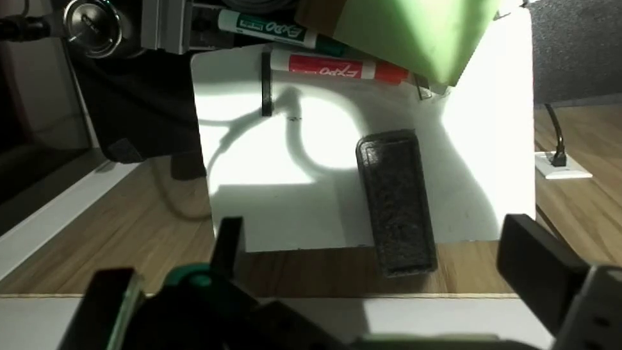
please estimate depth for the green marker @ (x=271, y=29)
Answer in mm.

416 millimetres

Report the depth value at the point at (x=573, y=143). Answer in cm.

110.4 centimetres

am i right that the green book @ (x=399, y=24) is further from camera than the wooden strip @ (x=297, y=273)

no

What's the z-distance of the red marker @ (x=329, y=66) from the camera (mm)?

424 millimetres

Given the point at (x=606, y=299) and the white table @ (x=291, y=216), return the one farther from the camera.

the white table @ (x=291, y=216)

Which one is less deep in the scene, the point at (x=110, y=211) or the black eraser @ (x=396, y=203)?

the black eraser @ (x=396, y=203)

